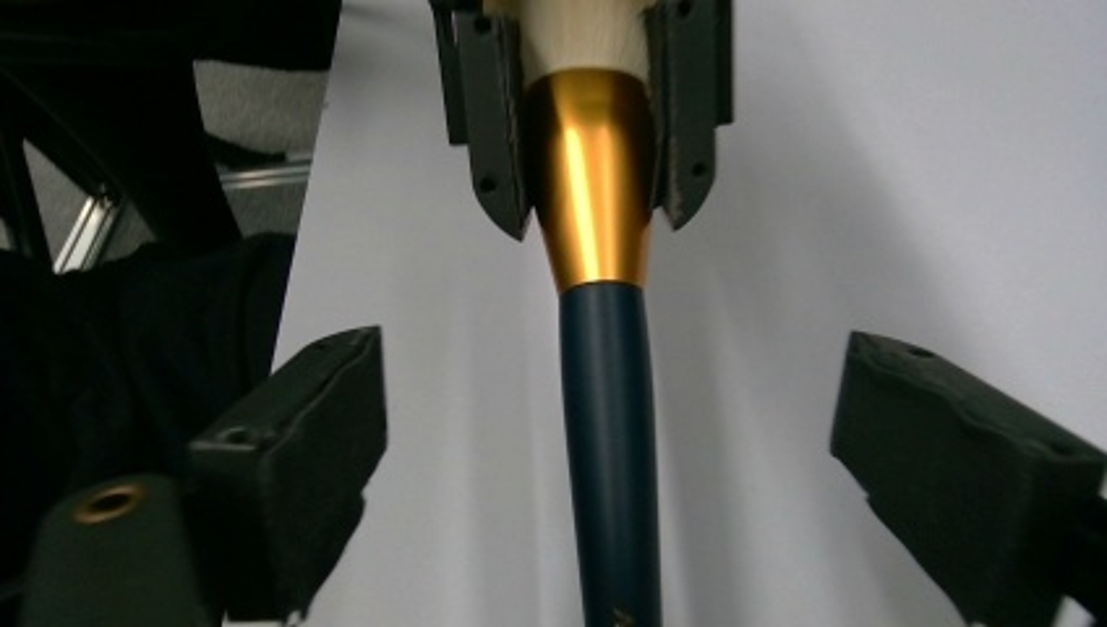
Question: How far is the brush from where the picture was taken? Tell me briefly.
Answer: Maybe 11.1 cm.

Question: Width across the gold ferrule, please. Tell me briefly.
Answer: Around 2.4 cm across.

